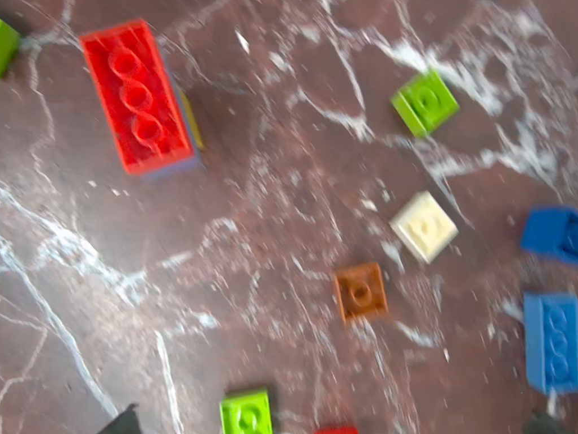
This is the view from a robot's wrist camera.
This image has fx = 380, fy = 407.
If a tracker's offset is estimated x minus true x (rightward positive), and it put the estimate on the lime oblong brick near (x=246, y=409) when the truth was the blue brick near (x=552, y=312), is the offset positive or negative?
Negative

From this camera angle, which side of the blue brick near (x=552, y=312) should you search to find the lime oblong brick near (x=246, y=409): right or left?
Left

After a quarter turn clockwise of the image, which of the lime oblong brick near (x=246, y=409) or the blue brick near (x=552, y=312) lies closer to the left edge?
The lime oblong brick

